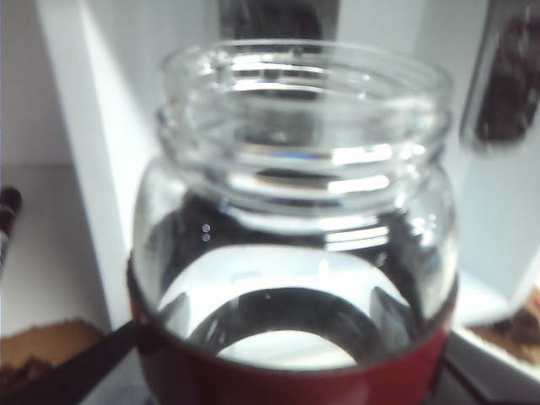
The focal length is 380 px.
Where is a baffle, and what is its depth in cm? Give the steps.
Pixel: (275, 19)
Opposite edges: (219, 19), (337, 19)
Apparent size = 337 - 219 = 118 px
Actual size: about 4.0 cm
Depth = focal length * actual size / apparent size = 380 * 4.0 / 118 = 12.9 cm
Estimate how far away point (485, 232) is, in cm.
24.5
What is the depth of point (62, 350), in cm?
25.1
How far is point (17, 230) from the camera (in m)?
0.348
